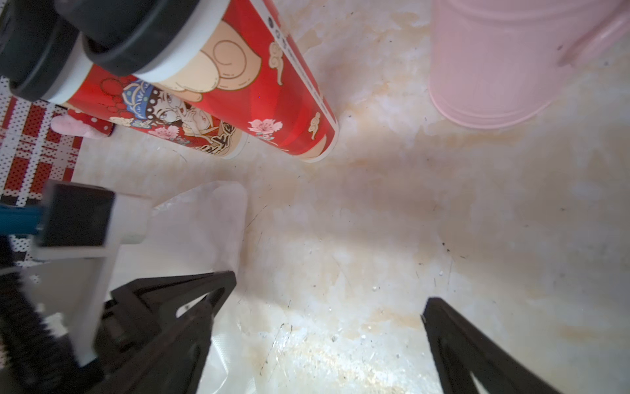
**Question:** What is the distance between the camera and the point at (384,231)? Use inches. Reply in plain English.
**Answer:** The camera is 7.7 inches from the point at (384,231).

**Question:** In terms of distance from the camera, by what margin does the point at (264,231) exceed the point at (283,93)? Use inches. Reply in plain English.
**Answer:** The point at (264,231) is 4.3 inches farther back.

**Question:** The point at (241,270) is less than 4.1 inches from camera, true?
**Answer:** No

**Question:** Who's closer to the camera, the point at (193,97) or the point at (155,281)? Reply in plain English.
**Answer:** The point at (193,97) is in front.

